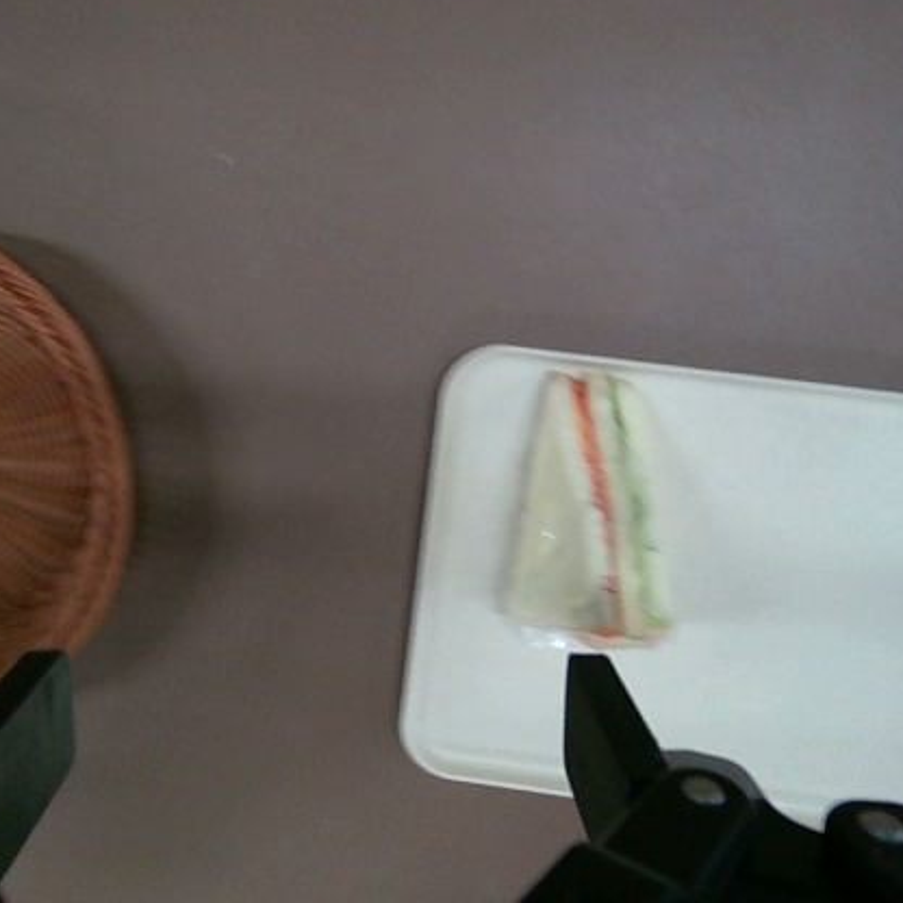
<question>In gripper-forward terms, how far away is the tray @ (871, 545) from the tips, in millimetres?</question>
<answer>298</answer>
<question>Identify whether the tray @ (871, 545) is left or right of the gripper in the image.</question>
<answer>right</answer>
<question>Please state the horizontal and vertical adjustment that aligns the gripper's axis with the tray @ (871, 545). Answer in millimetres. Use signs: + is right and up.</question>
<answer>[287, -84]</answer>
